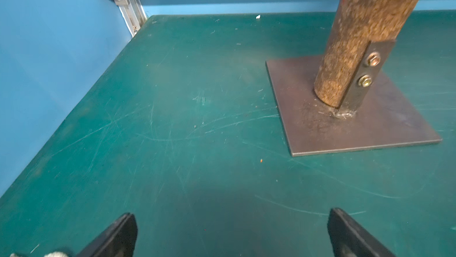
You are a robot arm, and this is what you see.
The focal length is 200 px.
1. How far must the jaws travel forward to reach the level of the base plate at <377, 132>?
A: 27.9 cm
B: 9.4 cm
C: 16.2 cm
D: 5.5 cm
B: 9.4 cm
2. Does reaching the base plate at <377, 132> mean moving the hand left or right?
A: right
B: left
A: right
